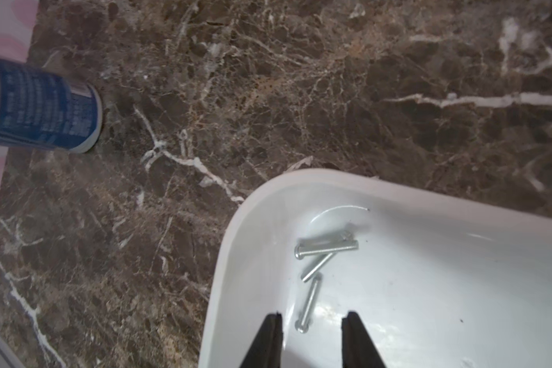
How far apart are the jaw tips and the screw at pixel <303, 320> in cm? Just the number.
8.2
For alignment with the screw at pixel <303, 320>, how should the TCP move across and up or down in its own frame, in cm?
0.3 to the left / 6.4 down
